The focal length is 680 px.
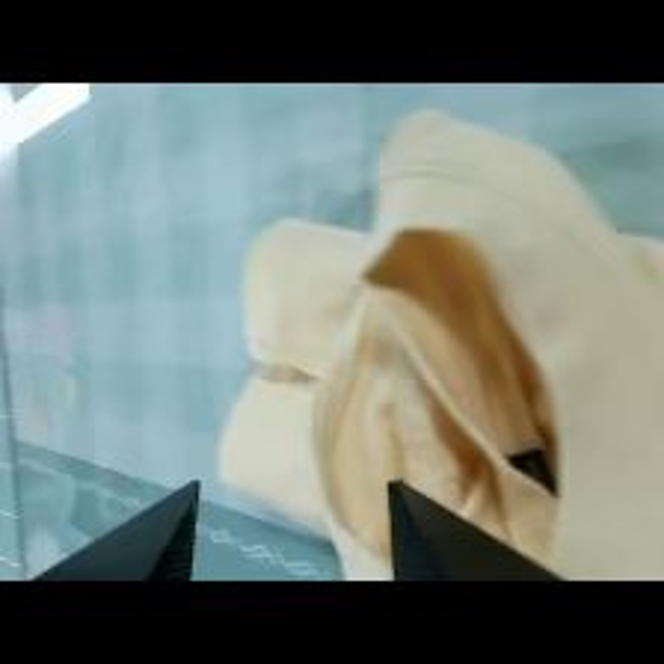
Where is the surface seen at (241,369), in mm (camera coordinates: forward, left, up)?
(376, 26, 0)

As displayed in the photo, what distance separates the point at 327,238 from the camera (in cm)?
30.3

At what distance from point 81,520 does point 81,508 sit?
1.0 centimetres

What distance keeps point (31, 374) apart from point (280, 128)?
1.304 ft

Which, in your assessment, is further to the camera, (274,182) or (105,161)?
(105,161)

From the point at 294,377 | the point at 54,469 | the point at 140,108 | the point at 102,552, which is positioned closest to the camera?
the point at 102,552

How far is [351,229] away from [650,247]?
0.418 ft

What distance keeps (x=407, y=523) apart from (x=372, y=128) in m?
0.178

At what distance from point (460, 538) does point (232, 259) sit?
24.9cm

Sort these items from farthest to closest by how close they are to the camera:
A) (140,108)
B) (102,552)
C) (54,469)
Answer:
(54,469) > (140,108) > (102,552)

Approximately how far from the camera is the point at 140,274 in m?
0.450

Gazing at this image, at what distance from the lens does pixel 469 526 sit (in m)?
0.160

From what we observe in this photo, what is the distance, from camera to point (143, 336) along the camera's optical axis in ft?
1.496

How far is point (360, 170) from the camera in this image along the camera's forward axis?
291 mm

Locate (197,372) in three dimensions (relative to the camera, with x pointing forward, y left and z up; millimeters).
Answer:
(411, 55, -2)

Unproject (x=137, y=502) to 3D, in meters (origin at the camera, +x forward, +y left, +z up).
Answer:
(0.485, 0.107, -0.095)

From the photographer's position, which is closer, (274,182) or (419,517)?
(419,517)

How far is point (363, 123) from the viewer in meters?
0.286

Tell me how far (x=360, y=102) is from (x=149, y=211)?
18.9cm

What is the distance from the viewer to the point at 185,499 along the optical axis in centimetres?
17.8

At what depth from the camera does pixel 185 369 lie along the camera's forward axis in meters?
0.421

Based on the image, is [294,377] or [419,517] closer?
[419,517]

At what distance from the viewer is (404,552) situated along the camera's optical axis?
17.7 cm
